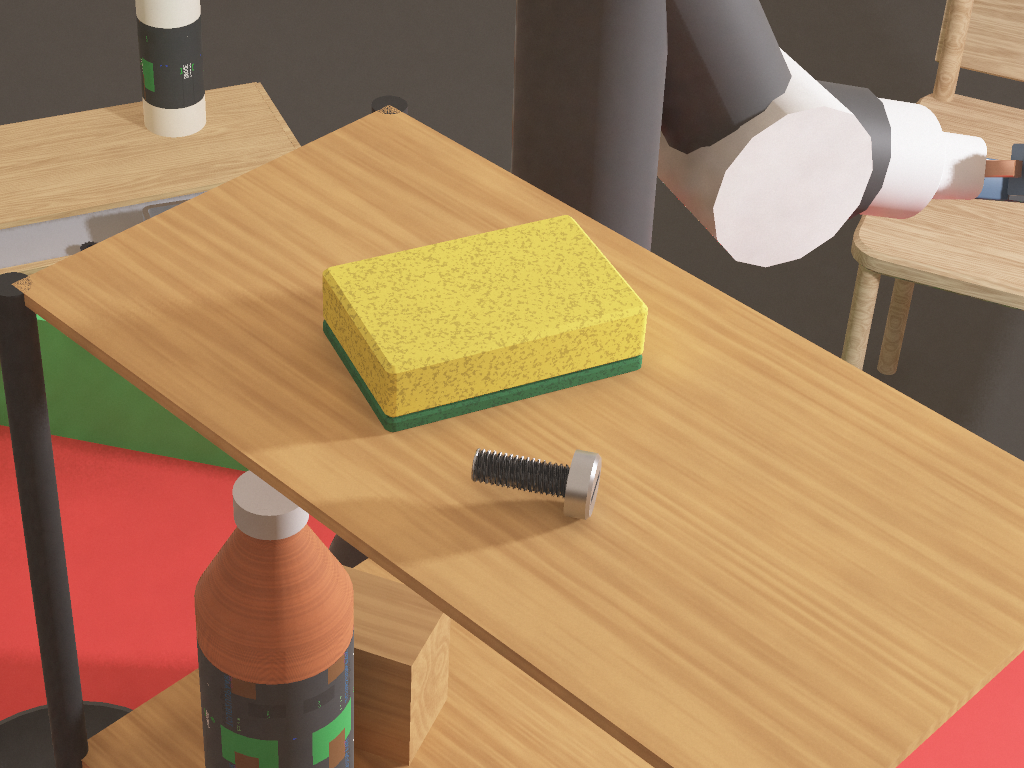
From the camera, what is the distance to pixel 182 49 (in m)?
2.436

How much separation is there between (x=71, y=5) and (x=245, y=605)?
3098mm

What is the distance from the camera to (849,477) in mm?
716

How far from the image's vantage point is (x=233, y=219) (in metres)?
0.822

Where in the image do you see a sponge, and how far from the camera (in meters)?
(481, 321), 0.728 meters

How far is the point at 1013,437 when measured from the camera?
2.891m

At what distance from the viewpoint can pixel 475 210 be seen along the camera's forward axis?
83.5 centimetres

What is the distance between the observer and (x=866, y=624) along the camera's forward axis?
2.163ft

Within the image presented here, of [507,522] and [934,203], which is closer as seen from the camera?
[507,522]

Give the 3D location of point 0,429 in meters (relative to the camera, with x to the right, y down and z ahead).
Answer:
(-0.384, 0.034, 1.537)

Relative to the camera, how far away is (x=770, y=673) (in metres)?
0.640

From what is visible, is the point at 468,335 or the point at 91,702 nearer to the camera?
the point at 468,335

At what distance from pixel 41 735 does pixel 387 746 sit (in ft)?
1.314

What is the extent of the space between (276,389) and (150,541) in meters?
0.740

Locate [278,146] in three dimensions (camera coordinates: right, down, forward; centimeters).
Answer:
(-28.5, -29.0, 250.2)

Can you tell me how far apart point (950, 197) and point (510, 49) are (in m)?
2.605

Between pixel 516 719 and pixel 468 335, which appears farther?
pixel 516 719

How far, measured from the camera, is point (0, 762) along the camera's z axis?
1.254m
